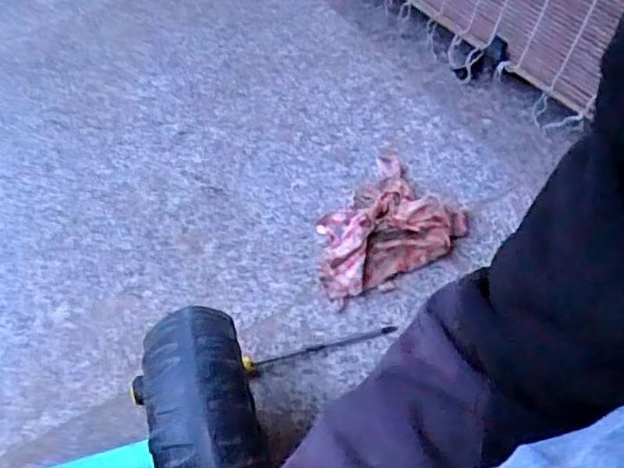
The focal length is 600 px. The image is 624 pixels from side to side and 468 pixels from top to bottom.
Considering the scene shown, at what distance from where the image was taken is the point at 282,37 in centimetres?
85.8

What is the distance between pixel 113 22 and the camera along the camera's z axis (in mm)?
861

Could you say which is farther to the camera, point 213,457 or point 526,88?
point 526,88

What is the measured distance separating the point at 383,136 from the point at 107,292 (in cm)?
37.8

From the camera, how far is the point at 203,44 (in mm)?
850

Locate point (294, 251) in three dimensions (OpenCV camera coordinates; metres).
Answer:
(-0.019, 0.019, 0.650)

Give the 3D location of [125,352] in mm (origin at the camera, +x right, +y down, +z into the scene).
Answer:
(-179, 115, 576)

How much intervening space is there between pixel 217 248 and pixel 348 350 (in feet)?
0.607

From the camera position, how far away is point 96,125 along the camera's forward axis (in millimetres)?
755

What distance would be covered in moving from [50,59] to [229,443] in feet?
2.263

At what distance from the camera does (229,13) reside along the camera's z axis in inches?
35.18

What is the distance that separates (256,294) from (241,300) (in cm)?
1.7

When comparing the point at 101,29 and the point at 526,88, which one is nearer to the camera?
the point at 526,88

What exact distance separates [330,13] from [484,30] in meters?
0.244

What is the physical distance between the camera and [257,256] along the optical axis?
0.647 metres

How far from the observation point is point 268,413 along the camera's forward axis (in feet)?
1.789

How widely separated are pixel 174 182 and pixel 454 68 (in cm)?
40.5

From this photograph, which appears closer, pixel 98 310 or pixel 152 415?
pixel 152 415

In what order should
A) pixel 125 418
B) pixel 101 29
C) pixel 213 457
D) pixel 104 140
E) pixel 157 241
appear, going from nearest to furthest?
pixel 213 457 < pixel 125 418 < pixel 157 241 < pixel 104 140 < pixel 101 29

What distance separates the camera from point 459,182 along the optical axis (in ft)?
2.319

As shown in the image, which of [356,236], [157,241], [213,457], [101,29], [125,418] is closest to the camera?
[213,457]

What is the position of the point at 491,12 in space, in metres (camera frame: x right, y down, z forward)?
(0.218, -0.269, 0.723)

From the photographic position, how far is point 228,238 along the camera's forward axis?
66.0 cm
